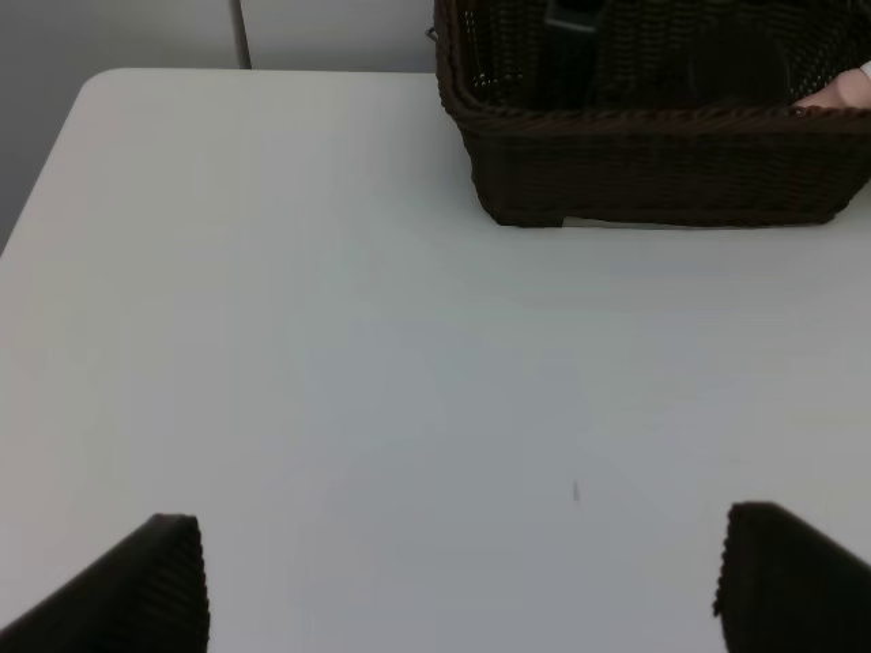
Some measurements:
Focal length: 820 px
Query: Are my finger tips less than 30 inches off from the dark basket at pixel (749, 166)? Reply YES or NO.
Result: YES
